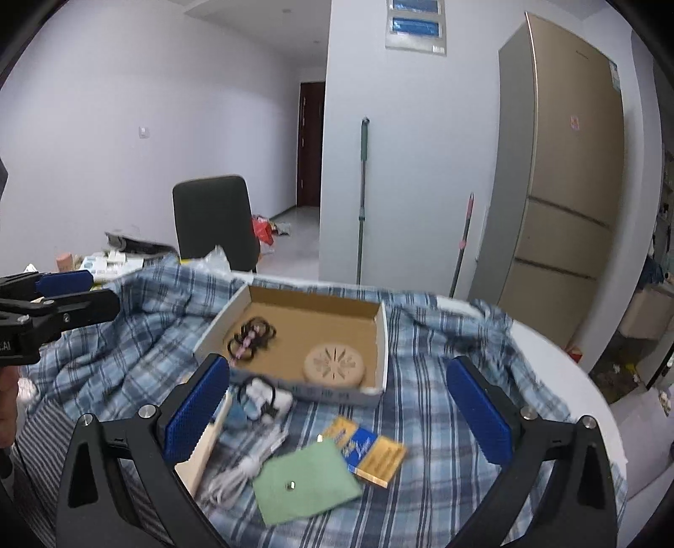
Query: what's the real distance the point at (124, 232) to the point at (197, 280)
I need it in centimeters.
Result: 153.8 cm
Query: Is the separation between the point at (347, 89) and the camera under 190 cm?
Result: Yes
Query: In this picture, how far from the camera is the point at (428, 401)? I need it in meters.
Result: 0.290 m
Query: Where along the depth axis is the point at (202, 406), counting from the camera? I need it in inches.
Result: 3.1 in
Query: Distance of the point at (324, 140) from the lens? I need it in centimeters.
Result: 127.3 cm
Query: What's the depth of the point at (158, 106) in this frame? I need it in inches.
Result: 48.7 in
